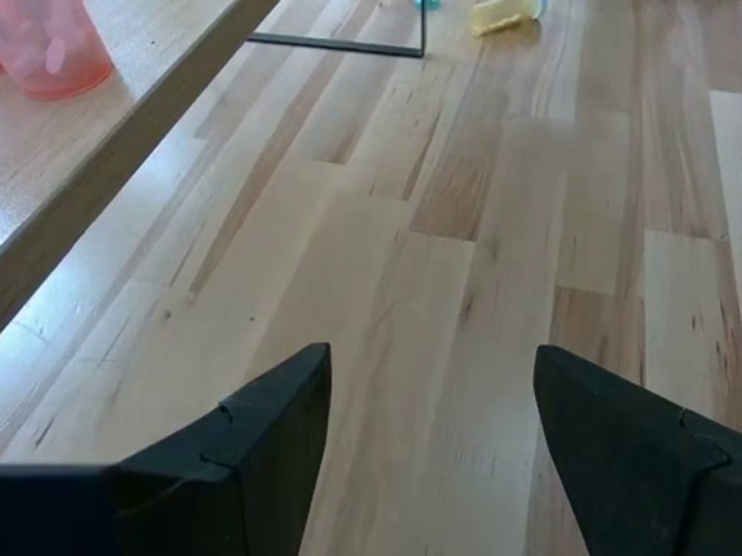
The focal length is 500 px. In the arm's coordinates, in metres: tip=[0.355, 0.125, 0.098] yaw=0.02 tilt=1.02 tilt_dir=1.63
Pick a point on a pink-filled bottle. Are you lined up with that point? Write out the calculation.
Pink-filled bottle: pixel (39, 31)
Spot straight below the gripper: (441, 504)
Gap right in the picture ≈ -0.085 m
Gap up in the picture ≈ 0.057 m
Picture right, in the arm's axes = (cos(yaw), sin(yaw)) = (cos(0.02), sin(0.02)) = (1.000, 0.020)
Picture up, in the arm's axes = (-sin(yaw), cos(yaw)) = (-0.020, 1.000)
Move = gap right × picture right + gap up × picture up = -0.085 × (1.000, 0.020) + 0.057 × (-0.020, 1.000) = (-0.086, 0.055) m
New position = tip + move = (0.355, 0.125) + (-0.086, 0.055) = (0.269, 0.180) m
Length of the move = √((-0.086)² + 0.055²) = 0.102 m
Lined up (within 0.02 m)? 0.102 ≥ 0.02, so no
